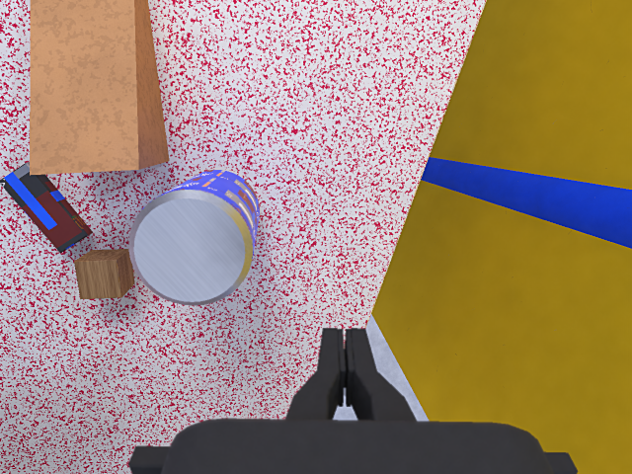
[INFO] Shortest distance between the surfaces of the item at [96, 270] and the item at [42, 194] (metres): 0.011
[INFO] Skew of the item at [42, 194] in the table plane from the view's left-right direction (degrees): 58
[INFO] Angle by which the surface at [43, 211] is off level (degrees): 0
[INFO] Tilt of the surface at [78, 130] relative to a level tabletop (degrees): 21
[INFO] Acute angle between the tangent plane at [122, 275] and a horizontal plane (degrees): 88
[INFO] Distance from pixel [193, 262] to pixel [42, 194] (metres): 0.172
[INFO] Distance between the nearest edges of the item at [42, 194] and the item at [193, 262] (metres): 0.070
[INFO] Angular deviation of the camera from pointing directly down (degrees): 16
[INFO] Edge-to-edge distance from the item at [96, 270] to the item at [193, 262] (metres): 0.048
